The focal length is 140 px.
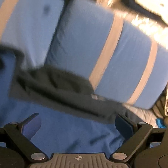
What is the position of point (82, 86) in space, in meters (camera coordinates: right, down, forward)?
(-0.005, 0.007, 0.413)

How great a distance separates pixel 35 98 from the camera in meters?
0.35

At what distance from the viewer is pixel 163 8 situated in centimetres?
52.6

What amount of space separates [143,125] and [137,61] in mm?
459

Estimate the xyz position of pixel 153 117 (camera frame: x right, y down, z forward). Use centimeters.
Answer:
(36.0, 17.1, 62.9)

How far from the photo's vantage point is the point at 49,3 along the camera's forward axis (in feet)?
1.24

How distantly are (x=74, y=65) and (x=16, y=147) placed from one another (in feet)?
1.30

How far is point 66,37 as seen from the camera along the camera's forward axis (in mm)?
418

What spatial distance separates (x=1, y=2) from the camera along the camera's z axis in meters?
0.29

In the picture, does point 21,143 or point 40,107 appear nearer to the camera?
point 21,143

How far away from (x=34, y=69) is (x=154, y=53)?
1.547 feet

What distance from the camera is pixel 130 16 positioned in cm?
53.3

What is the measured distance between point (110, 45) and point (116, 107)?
8.44 inches

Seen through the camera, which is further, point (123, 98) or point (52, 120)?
point (123, 98)

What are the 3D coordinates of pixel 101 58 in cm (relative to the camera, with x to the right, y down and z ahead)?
(6.1, -8.7, 46.6)

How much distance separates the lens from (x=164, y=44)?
62.8cm

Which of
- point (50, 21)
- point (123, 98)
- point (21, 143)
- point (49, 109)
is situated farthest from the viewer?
point (123, 98)

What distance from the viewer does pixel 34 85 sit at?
35.2 cm

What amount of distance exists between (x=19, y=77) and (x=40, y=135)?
169 mm

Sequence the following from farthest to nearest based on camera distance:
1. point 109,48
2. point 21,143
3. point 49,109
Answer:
point 109,48
point 49,109
point 21,143

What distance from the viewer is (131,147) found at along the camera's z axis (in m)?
0.07

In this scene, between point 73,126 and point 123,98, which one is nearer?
point 73,126

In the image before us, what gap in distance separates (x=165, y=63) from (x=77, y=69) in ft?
1.36
